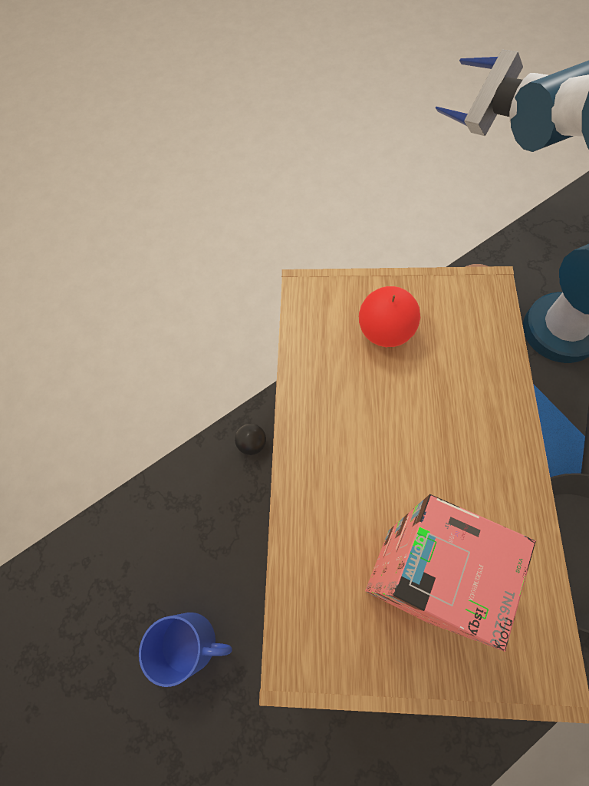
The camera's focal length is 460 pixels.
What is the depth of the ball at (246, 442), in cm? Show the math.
Physical size ≈ 5.4 cm
Edges: (239, 450), (261, 428)
Size in the image = √((261 - 239)² + (450 - 428)²) = 31 px
Distance = focal length × physical size / size in the image = 460 × 5.4 / 31 = 80.1 cm
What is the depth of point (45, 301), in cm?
205.4
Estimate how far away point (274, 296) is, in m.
1.986
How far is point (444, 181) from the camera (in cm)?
217.4
